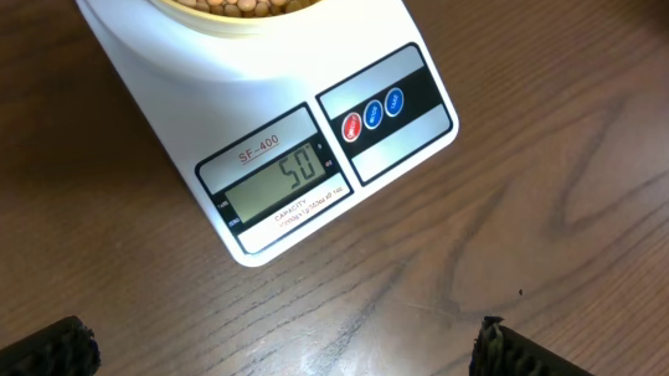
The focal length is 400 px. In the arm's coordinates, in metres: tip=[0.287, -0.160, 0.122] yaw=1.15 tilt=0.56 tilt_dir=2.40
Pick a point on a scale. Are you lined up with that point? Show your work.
Scale: at (298, 93)
Going straight down, the gripper lands at: (240, 281)
Error right in the picture ≈ 0.026 m
Error up in the picture ≈ 0.099 m
Picture right, in the arm's axes = (cos(yaw), sin(yaw)) = (cos(1.15), sin(1.15)) = (0.408, 0.913)
Picture up, in the arm's axes = (-sin(yaw), cos(yaw)) = (-0.913, 0.408)
Move = error right × picture right + error up × picture up = 0.026 × (0.408, 0.913) + 0.099 × (-0.913, 0.408) = (-0.080, 0.064) m
Target = tip + move = (0.287, -0.160) + (-0.080, 0.064) = (0.207, -0.096) m
Length of the move = √((-0.080)² + 0.064²) = 0.102 m
Lined up (within 0.02 m)? 0.102 ≥ 0.02, so no
